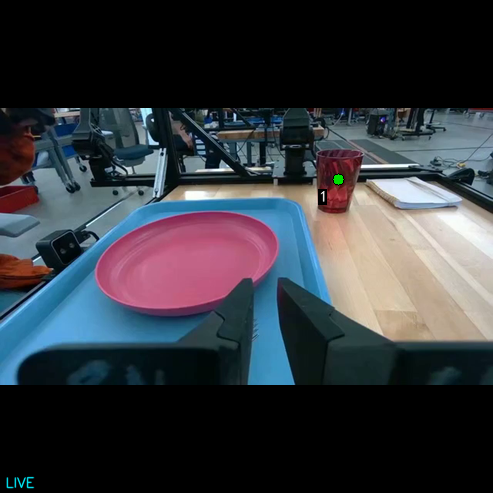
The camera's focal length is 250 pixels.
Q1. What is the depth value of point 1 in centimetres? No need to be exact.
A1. 48 centimeters

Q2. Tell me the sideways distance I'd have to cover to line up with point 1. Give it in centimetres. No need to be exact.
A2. right 16 centimeters

